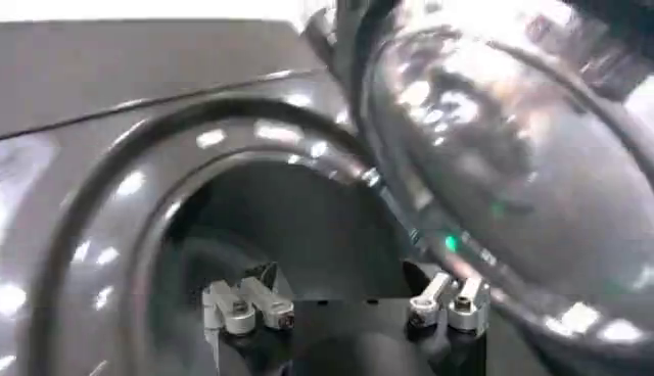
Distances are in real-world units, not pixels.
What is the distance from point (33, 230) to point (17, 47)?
220 millimetres

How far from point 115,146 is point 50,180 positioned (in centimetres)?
7.1

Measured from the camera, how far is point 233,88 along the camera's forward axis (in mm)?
539

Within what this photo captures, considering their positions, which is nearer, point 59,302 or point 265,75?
point 59,302

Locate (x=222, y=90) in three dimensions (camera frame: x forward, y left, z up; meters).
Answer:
(0.523, 0.159, 0.152)

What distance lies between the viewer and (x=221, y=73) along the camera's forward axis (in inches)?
21.10

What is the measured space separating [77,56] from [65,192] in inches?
7.42

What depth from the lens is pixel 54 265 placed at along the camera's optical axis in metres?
0.30

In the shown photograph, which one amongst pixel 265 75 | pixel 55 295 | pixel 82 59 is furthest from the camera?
pixel 265 75

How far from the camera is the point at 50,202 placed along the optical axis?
0.32 metres

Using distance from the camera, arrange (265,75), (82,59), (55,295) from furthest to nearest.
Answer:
(265,75)
(82,59)
(55,295)

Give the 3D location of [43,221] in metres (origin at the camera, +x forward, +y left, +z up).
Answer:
(0.306, 0.257, -0.030)

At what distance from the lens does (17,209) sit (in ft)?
0.98

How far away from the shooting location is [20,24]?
1.262 ft

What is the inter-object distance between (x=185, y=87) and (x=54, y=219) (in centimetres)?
24.7

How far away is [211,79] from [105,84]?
147 mm

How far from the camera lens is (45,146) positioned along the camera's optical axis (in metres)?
0.34

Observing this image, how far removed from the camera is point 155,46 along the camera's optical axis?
485 millimetres

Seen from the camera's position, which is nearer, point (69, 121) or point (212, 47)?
point (69, 121)

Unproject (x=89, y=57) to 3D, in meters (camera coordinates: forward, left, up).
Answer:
(0.414, 0.292, 0.162)

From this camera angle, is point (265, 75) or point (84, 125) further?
point (265, 75)

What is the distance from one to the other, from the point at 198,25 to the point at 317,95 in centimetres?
23.8

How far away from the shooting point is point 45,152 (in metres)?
0.33
